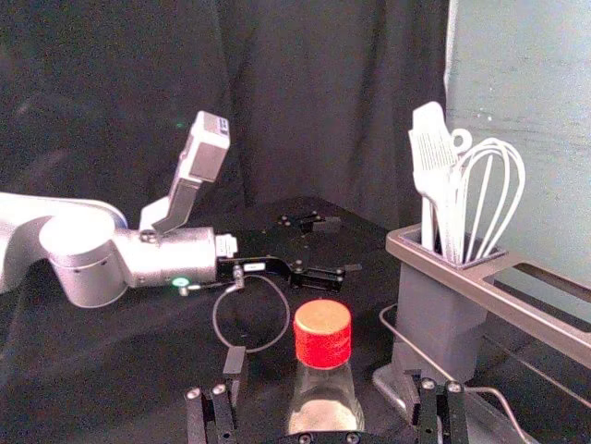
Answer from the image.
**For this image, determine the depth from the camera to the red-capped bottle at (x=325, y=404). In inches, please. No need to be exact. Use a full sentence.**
The camera is separated from the red-capped bottle at (x=325, y=404) by 7 inches.

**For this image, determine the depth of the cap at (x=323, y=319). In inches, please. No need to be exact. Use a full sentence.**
The camera is separated from the cap at (x=323, y=319) by 7 inches.

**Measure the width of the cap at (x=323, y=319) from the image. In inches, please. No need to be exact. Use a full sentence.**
The true width of the cap at (x=323, y=319) is 1 inch.

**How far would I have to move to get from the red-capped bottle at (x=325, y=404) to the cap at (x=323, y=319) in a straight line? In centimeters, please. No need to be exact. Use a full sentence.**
Taking depth into account, the red-capped bottle at (x=325, y=404) and the cap at (x=323, y=319) are 5 centimeters apart.

